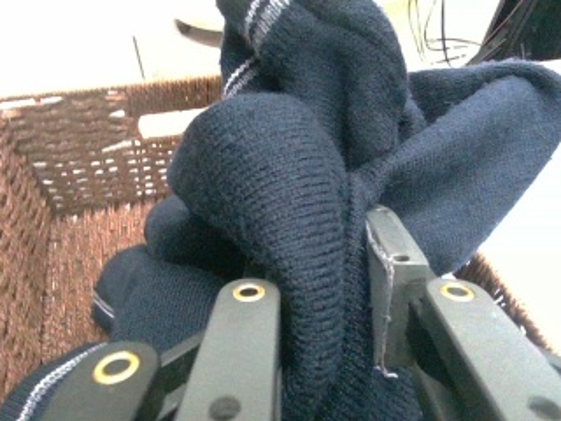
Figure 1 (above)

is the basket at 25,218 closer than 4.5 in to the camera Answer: nope
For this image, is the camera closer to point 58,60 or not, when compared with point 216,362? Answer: nope
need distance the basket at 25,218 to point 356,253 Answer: approximately 10.5 in
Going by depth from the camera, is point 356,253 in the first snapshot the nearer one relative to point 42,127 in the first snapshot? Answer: yep
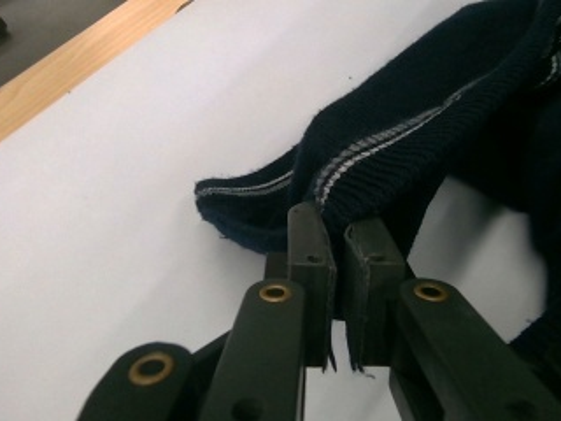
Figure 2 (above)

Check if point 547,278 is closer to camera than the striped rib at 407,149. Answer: nope
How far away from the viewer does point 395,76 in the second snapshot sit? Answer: approximately 5.8 in
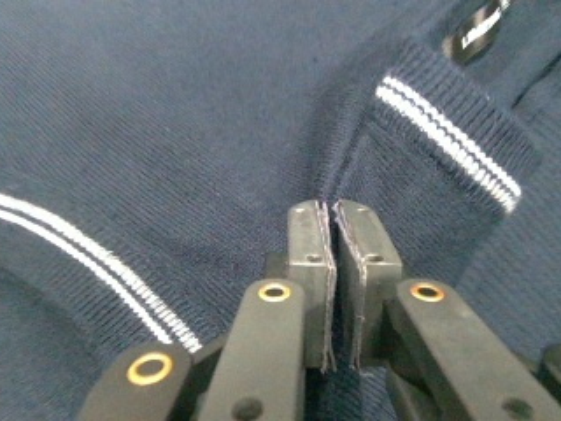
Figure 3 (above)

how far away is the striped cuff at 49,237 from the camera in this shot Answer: approximately 4.8 in
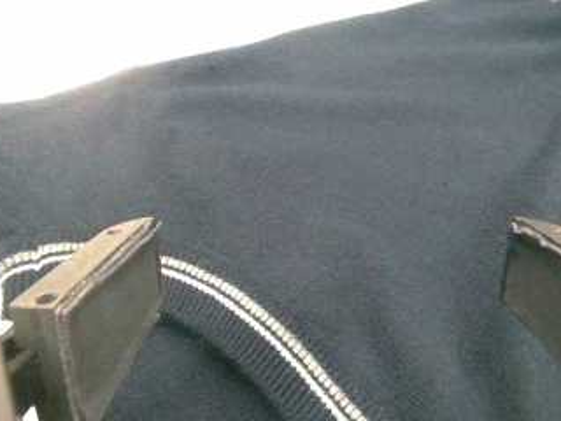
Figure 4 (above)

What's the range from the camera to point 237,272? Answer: approximately 5.9 in
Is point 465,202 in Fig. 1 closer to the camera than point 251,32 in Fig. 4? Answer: yep
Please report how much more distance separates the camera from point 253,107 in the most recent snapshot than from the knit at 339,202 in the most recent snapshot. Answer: approximately 1.2 in
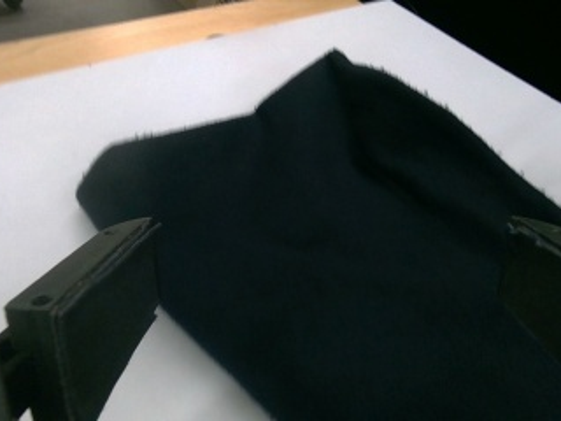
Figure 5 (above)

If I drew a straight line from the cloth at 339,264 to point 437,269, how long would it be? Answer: approximately 2.5 in
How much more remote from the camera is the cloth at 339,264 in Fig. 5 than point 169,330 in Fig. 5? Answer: approximately 1.4 in
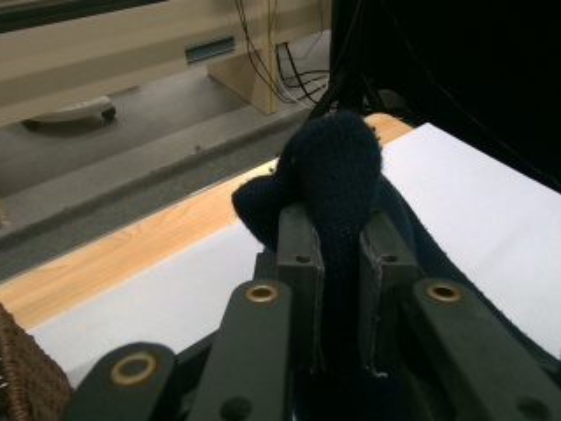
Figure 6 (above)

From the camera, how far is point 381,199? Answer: approximately 4.1 in
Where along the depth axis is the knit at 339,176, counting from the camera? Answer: approximately 3.7 in
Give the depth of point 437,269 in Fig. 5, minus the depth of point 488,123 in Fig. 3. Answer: 4.2 in
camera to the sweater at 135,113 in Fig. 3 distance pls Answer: approximately 6.4 in
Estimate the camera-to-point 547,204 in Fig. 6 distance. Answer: approximately 20.0 in
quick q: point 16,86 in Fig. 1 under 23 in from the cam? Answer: nope
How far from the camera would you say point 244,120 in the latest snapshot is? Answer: approximately 71.2 in
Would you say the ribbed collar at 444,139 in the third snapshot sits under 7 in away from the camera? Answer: yep
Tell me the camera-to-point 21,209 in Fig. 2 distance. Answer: approximately 9.8 in
